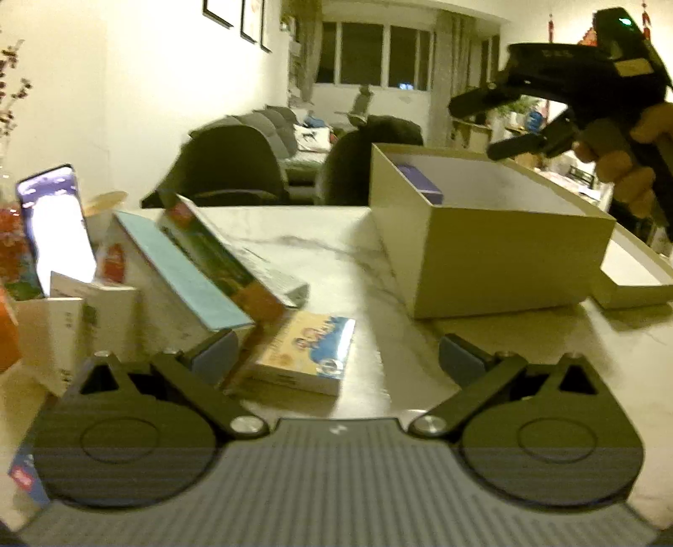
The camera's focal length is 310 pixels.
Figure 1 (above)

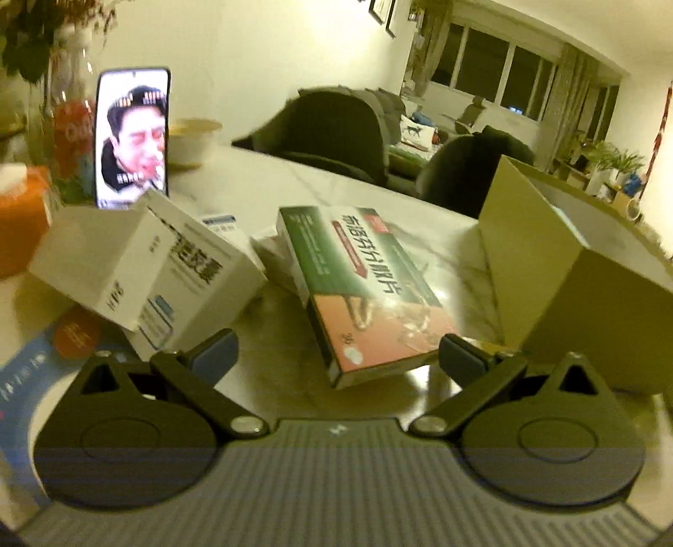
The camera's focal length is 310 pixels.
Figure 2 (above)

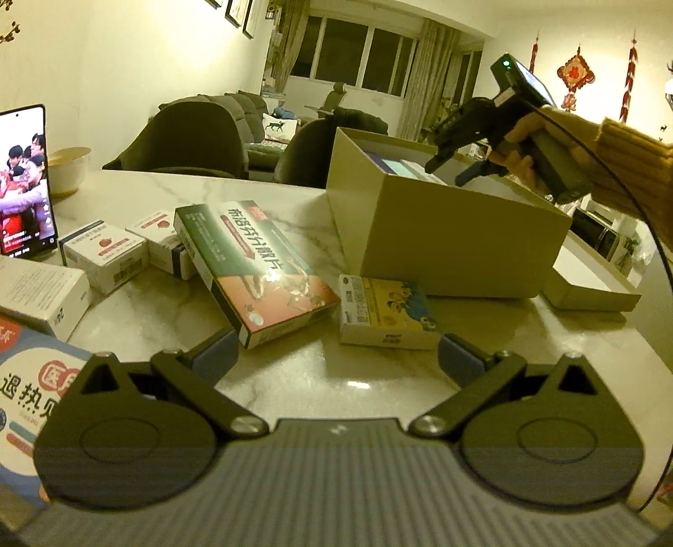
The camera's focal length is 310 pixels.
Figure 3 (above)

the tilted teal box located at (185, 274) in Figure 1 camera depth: 6.8 in
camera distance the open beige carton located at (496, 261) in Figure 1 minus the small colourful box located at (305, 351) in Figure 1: 1.6 in
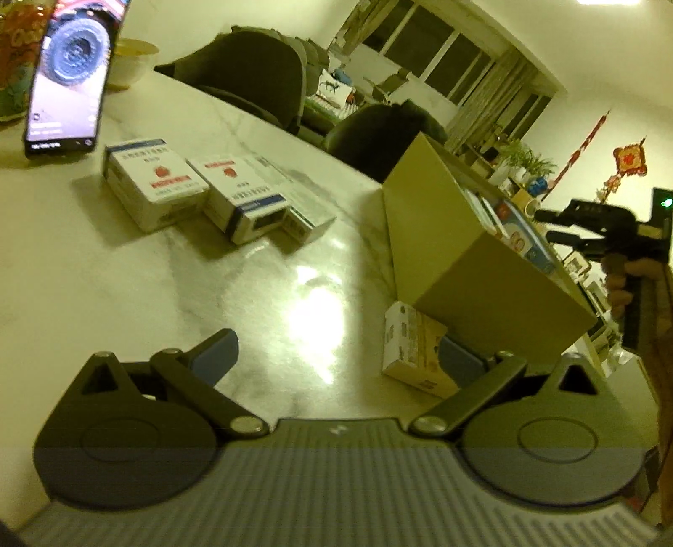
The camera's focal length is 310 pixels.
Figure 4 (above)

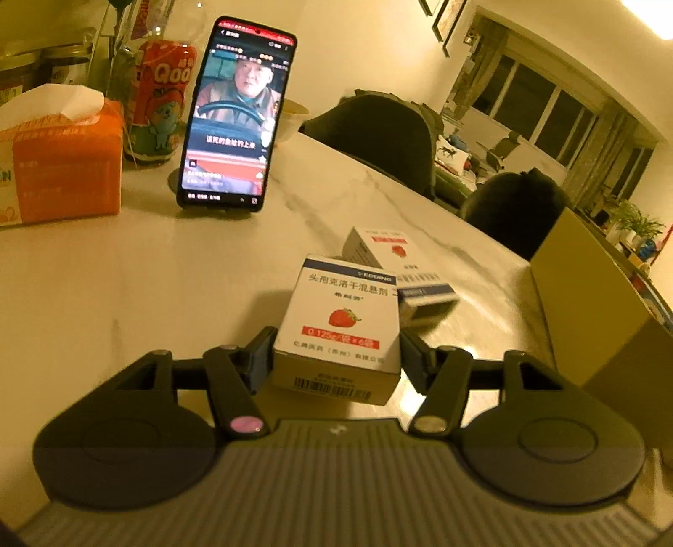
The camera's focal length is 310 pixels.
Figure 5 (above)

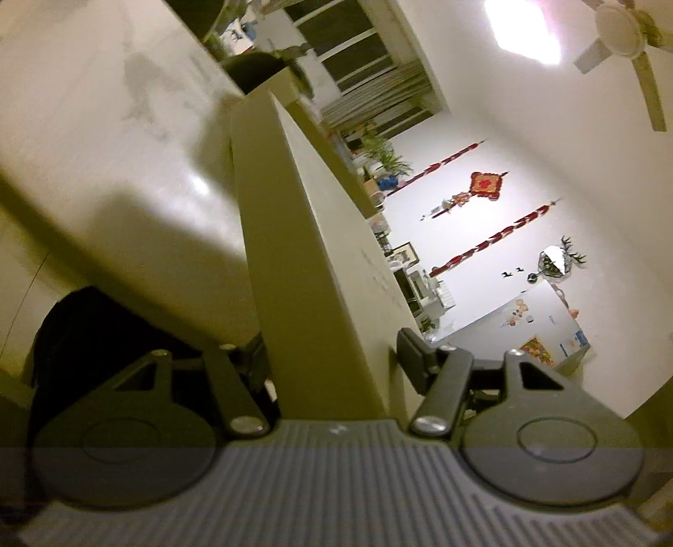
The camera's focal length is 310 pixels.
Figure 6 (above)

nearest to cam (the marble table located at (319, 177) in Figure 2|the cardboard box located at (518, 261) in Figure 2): the cardboard box
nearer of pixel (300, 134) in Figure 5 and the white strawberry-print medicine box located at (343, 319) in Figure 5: the white strawberry-print medicine box located at (343, 319) in Figure 5
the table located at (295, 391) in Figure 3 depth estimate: 7.7 in
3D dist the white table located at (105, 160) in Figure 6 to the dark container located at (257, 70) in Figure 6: 35.0 in
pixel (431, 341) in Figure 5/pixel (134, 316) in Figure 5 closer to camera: pixel (134, 316) in Figure 5
